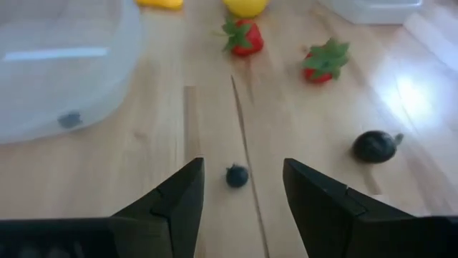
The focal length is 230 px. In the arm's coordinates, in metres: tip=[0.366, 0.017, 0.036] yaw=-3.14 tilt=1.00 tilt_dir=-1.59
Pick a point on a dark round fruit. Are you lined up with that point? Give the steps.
Dark round fruit: at (237, 172)
Going straight down, the gripper lands at: (241, 204)
Error right in the image: about -0.003 m
Error up in the image: about 0.017 m
Image right, in the arm's axes = (cos(yaw), sin(yaw)) = (cos(-3.14), sin(-3.14)) = (-1.000, -0.002)
Image up, in the arm's axes = (-sin(yaw), cos(yaw)) = (0.002, -1.000)
Move = error right * image right + error up * image up = -0.003 * (-1.000, -0.002) + 0.017 * (0.002, -1.000) = (0.003, -0.017) m
New position = tip + move = (0.366, 0.017) + (0.003, -0.017) = (0.369, 0.000) m
Distance to move = sqrt(0.003^2 + (-0.017)^2) = 0.017 m
Lined up (within 0.02 m)? 0.017 < 0.02, so yes
